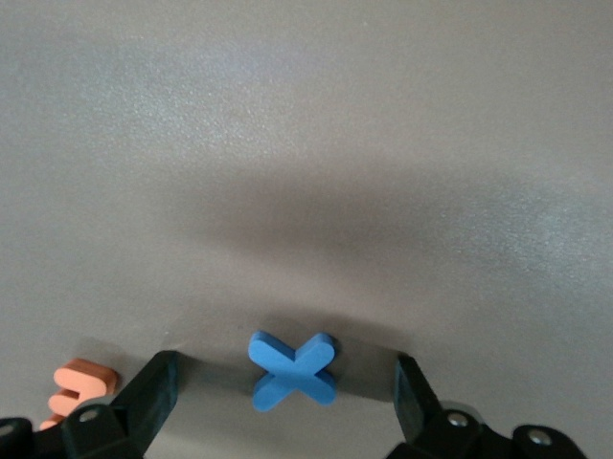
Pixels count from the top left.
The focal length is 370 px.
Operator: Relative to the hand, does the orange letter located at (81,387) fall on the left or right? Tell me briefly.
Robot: Hmm, left.
